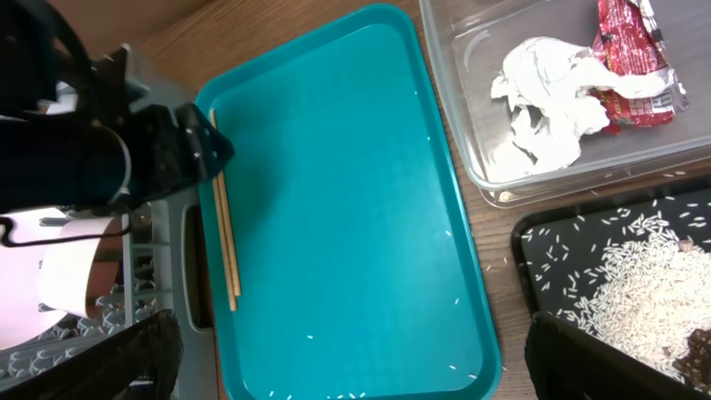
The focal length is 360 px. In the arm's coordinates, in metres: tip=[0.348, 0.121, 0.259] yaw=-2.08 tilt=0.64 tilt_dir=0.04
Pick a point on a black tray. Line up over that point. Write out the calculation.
Black tray: at (690, 190)
Where the gripper would land: (454, 263)
Error right in the picture: about 0.180 m
Error up in the picture: about 0.063 m
Picture right, in the arm's axes = (cos(yaw), sin(yaw)) = (cos(-2.08), sin(-2.08)) = (-0.487, -0.873)
Picture up, in the arm's axes = (-sin(yaw), cos(yaw)) = (0.873, -0.487)
Move = error right * picture right + error up * picture up = 0.180 * (-0.487, -0.873) + 0.063 * (0.873, -0.487) = (-0.033, -0.188) m
Target = tip + move = (0.348, 0.121) + (-0.033, -0.188) = (0.315, -0.067) m
Length of the move = sqrt((-0.033)^2 + (-0.188)^2) = 0.191 m
Lined up before the move (within 0.02 m)? 0.191 >= 0.02, so no
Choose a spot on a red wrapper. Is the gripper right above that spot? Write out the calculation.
Red wrapper: at (628, 46)
Where the gripper would land: (454, 263)
Error right in the picture: about 0.138 m
Error up in the picture: about 0.173 m
Picture right, in the arm's axes = (cos(yaw), sin(yaw)) = (cos(-2.08), sin(-2.08)) = (-0.487, -0.873)
Picture up, in the arm's axes = (-sin(yaw), cos(yaw)) = (0.873, -0.487)
Move = error right * picture right + error up * picture up = 0.138 * (-0.487, -0.873) + 0.173 * (0.873, -0.487) = (0.084, -0.205) m
Target = tip + move = (0.348, 0.121) + (0.084, -0.205) = (0.432, -0.084) m
Length of the move = sqrt(0.084^2 + (-0.205)^2) = 0.222 m
Lined up (within 0.02 m)? 0.222 >= 0.02, so no
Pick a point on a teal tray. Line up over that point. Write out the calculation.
Teal tray: at (359, 322)
Where the gripper would land: (454, 263)
Error right in the picture: about -0.096 m
Error up in the picture: about -0.064 m
Picture right, in the arm's axes = (cos(yaw), sin(yaw)) = (cos(-2.08), sin(-2.08)) = (-0.487, -0.873)
Picture up, in the arm's axes = (-sin(yaw), cos(yaw)) = (0.873, -0.487)
Move = error right * picture right + error up * picture up = -0.096 * (-0.487, -0.873) + (-0.064) * (0.873, -0.487) = (-0.009, 0.115) m
Target = tip + move = (0.348, 0.121) + (-0.009, 0.115) = (0.339, 0.236) m
Length of the move = sqrt((-0.009)^2 + 0.115^2) = 0.115 m
Lined up before the move (within 0.02 m)? 0.115 >= 0.02, so no
